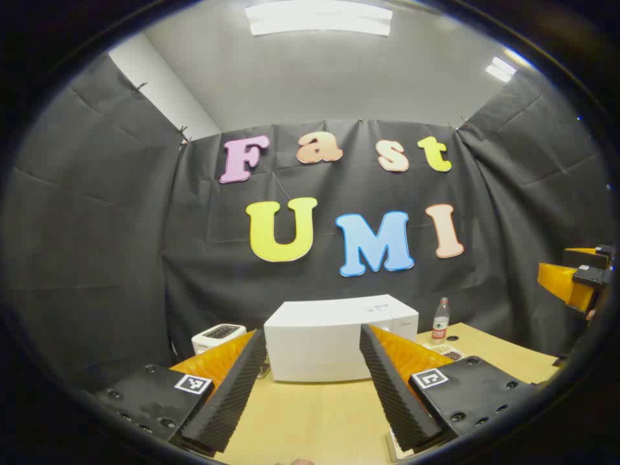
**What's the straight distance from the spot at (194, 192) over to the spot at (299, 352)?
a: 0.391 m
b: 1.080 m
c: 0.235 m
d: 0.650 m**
b: 1.080 m

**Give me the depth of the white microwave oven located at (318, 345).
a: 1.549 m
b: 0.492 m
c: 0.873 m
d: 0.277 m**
b: 0.492 m

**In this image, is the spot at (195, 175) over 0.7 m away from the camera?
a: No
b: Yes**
b: Yes

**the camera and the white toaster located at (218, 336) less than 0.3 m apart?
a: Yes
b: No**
b: No

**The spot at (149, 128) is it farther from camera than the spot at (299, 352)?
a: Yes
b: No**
a: Yes

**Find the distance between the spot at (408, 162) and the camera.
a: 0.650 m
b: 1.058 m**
b: 1.058 m

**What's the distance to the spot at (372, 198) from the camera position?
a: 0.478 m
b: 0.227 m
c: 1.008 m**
c: 1.008 m

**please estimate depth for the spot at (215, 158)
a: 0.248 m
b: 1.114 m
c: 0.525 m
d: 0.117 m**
b: 1.114 m

